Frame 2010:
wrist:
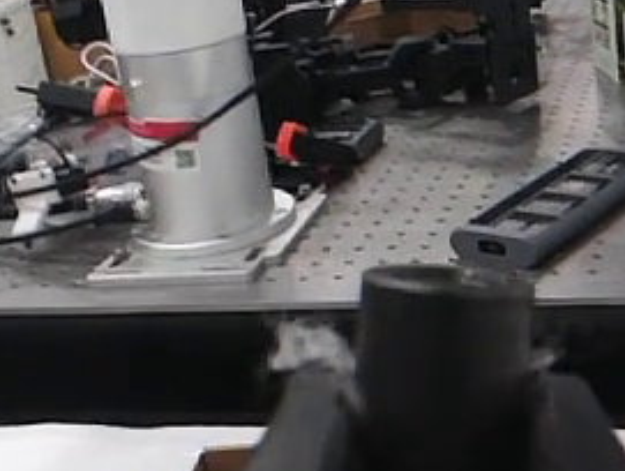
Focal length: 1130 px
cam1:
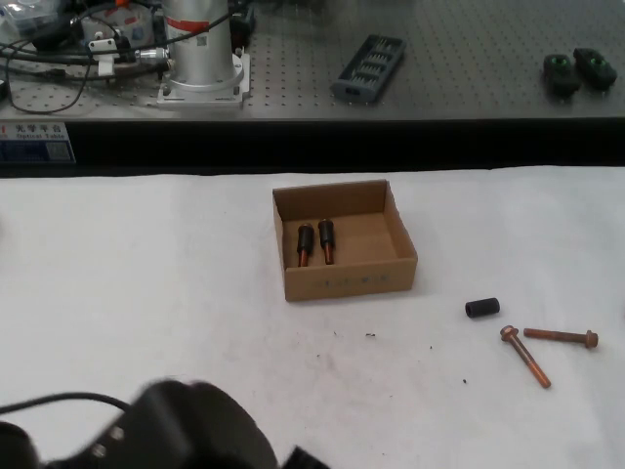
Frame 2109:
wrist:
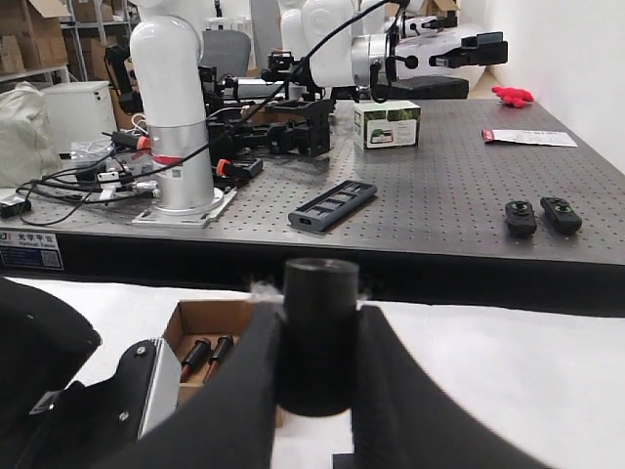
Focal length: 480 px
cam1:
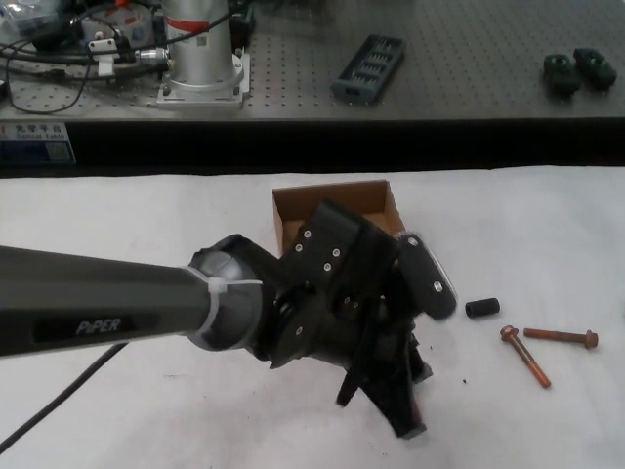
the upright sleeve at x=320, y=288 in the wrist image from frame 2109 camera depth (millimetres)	108
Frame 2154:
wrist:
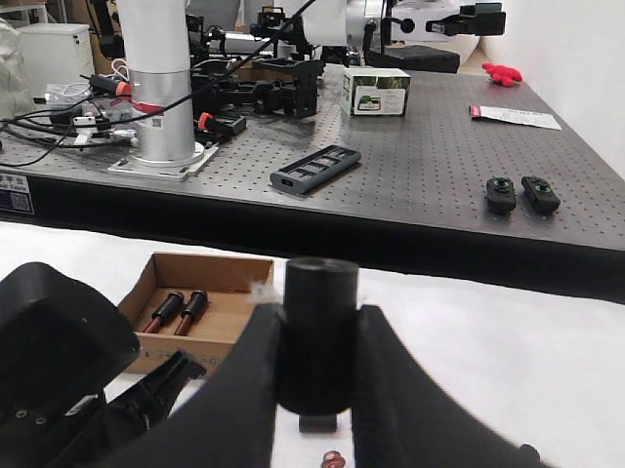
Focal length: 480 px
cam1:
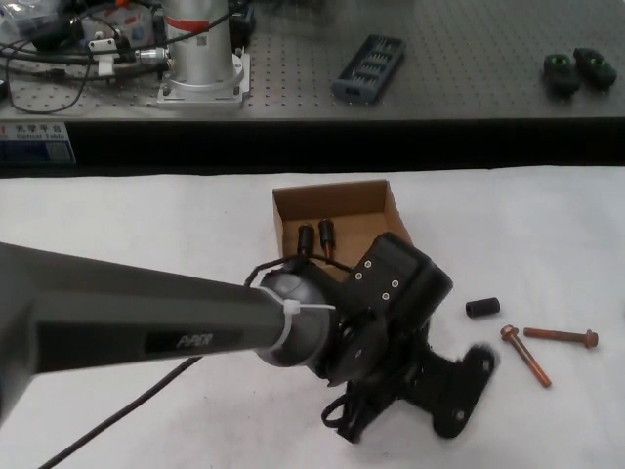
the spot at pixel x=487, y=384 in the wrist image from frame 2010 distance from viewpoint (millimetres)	108
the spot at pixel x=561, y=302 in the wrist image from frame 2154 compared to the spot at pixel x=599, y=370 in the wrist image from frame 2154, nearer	spot at pixel x=599, y=370 in the wrist image from frame 2154
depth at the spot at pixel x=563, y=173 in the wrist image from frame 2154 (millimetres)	891
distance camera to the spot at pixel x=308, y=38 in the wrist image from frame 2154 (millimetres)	771
